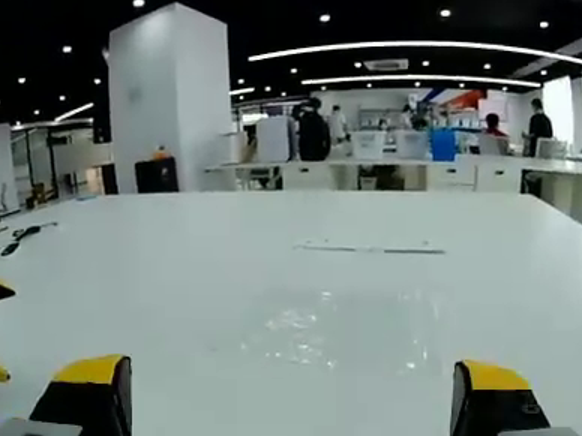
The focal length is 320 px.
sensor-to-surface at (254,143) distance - 288 centimeters
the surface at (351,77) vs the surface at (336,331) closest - the surface at (336,331)
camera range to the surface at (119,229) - 88 centimeters
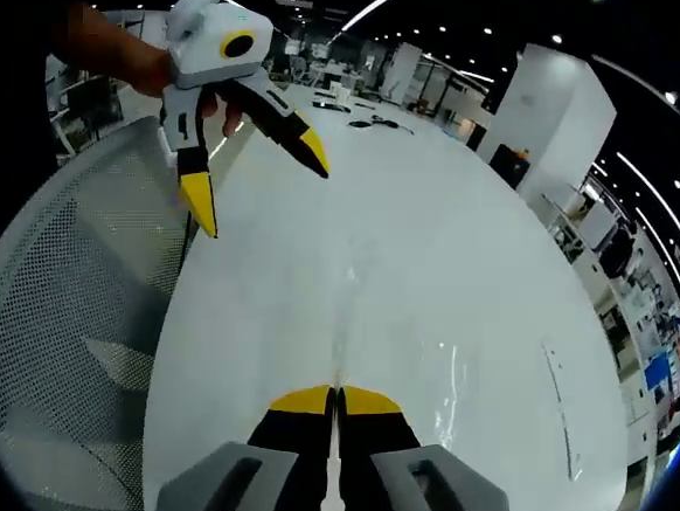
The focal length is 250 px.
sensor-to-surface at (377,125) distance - 93 centimeters
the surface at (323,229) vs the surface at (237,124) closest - the surface at (237,124)
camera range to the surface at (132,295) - 19 centimeters
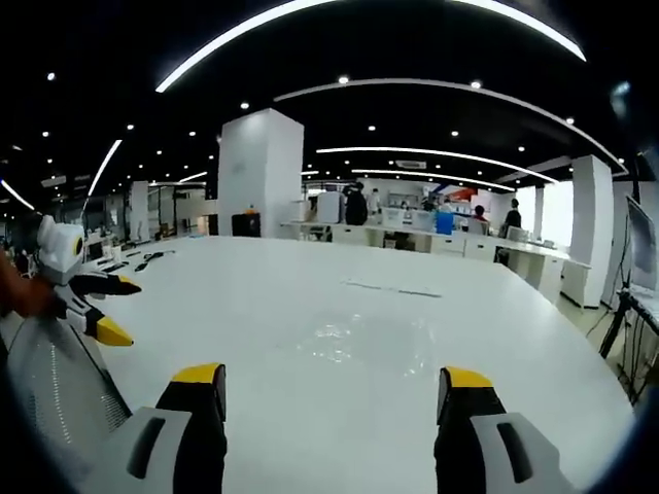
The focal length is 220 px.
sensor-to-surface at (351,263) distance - 88 centimeters
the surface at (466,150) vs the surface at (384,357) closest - the surface at (384,357)
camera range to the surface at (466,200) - 575 centimeters
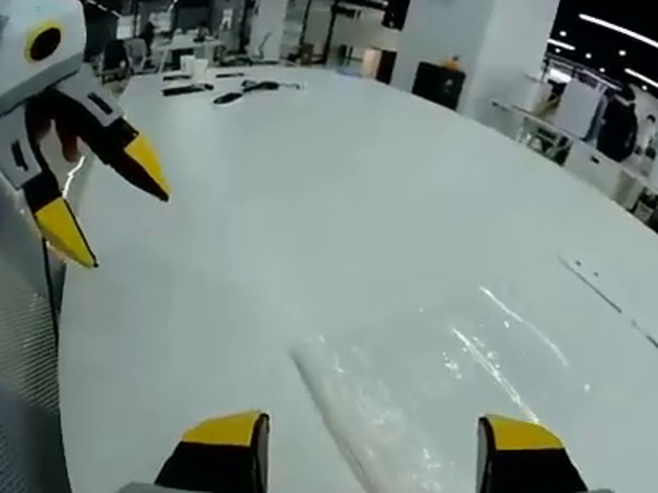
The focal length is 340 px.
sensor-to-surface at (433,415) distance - 21 centimeters
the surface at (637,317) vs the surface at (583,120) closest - the surface at (637,317)
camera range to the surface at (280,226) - 38 centimeters
